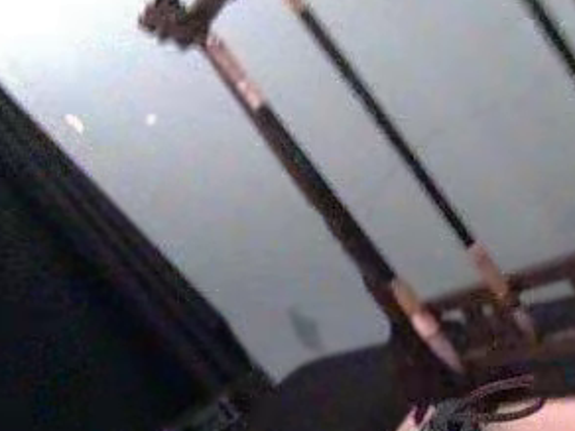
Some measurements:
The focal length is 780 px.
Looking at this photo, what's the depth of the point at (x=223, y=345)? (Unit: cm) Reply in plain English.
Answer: Maybe 118.9 centimetres.
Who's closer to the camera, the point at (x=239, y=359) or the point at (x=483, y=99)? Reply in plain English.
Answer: The point at (x=483, y=99), I think.
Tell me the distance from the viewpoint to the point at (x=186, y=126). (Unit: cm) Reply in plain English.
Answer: Estimated at 92.4 centimetres.
